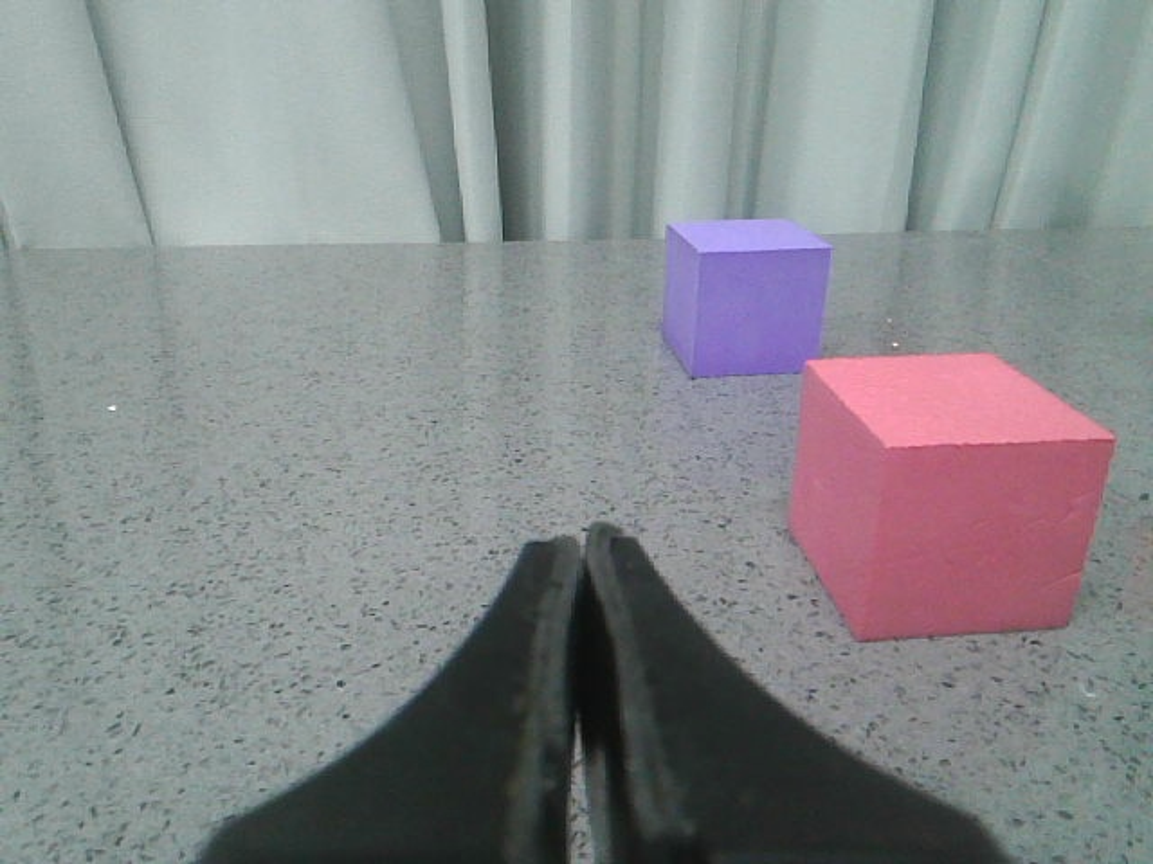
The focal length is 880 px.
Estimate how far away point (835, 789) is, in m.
0.063
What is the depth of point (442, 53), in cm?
60.9
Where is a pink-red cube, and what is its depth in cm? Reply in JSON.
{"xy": [944, 490], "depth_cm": 22.2}
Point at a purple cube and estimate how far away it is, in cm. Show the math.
Position in the image: (746, 294)
Opposite edges: (663, 298), (826, 298)
Size in the image = 826 - 663 = 163 px
Actual size ≈ 8.0 cm
Depth = focal length · actual size / size in the image = 880 · 8.0 / 163 = 43.2 cm
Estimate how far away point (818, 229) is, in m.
0.678
